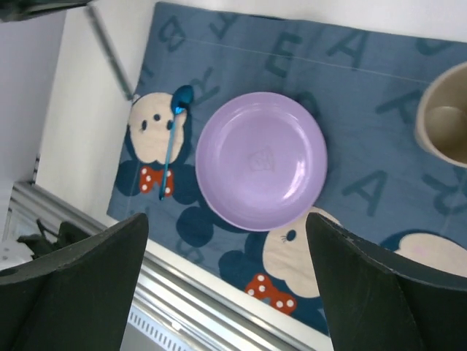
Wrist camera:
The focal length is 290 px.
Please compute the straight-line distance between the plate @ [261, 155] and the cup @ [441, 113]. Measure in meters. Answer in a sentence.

Measured in 3D, the distance from the plate @ [261, 155] to the cup @ [441, 113] is 0.232 m.

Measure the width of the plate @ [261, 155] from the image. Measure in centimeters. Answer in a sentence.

From the image, the width of the plate @ [261, 155] is estimated at 19.9 cm.

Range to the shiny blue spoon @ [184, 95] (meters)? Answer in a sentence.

The range from the camera to the shiny blue spoon @ [184, 95] is 0.489 m.

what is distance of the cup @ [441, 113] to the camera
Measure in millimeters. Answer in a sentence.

The cup @ [441, 113] lies at roughly 339 mm from the camera.

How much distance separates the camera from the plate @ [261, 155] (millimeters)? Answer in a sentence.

The plate @ [261, 155] is at a depth of 433 mm.

